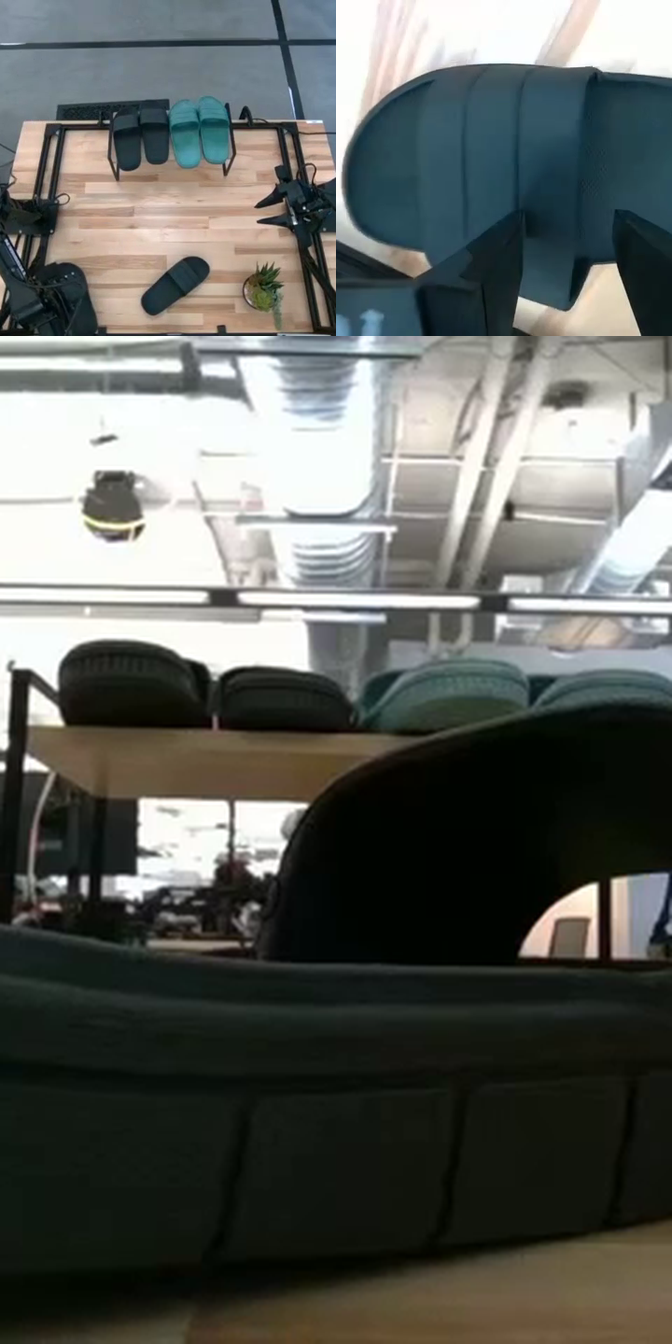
Seen from my wrist camera, is the dark slide @ (x=615, y=159) above or below my line, and how far? In millimeters, please.
Answer: up by 17 mm
What forward advance puts the fingertips level with the dark slide @ (x=615, y=159)? In millimeters, please.
Answer: roughly 25 mm
Side offset from my fingertips to the dark slide @ (x=615, y=159)? In millimeters, please.
Answer: right by 20 mm
